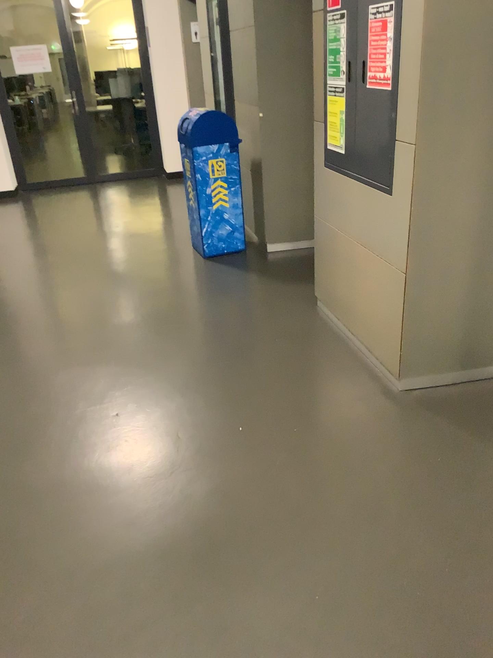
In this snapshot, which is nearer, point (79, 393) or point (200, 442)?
point (200, 442)

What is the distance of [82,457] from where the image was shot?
2.21 metres

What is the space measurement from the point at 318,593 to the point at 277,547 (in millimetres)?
207

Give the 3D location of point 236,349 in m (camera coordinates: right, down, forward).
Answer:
(-0.05, 0.15, 2.95)

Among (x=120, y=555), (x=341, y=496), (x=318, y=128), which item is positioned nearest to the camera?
(x=120, y=555)

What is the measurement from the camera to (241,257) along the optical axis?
4324 mm

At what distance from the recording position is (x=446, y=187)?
6.88 feet

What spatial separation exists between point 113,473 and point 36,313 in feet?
5.94

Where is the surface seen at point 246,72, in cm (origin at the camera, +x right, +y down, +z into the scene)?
(1, -179, 392)

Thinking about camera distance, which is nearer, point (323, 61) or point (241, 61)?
point (323, 61)

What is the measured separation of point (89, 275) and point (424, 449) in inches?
115

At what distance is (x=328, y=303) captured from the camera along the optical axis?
10.5ft

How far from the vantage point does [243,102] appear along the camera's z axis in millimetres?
4070

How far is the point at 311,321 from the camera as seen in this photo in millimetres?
3199

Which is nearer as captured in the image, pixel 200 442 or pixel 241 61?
pixel 200 442

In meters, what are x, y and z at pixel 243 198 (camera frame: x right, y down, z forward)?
(-0.01, -1.04, 4.57)

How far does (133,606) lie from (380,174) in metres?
1.85

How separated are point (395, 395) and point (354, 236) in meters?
0.79

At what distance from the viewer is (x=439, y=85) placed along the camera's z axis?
1937 mm

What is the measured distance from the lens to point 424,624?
1.49m

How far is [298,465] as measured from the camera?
209 centimetres

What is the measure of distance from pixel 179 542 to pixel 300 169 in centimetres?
298

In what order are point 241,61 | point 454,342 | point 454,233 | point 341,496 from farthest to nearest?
point 241,61
point 454,342
point 454,233
point 341,496
